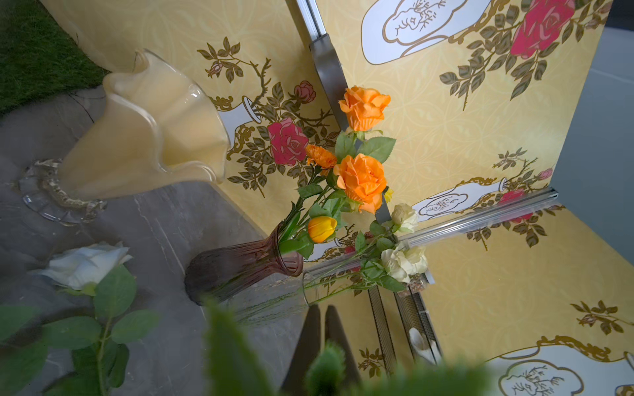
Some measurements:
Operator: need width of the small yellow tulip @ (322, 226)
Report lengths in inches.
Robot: Around 1.6 in, I'd say.
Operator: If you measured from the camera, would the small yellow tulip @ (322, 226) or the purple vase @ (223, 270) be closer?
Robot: It looks like the small yellow tulip is nearer.
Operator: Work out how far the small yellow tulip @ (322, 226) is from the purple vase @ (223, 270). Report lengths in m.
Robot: Roughly 0.232 m.
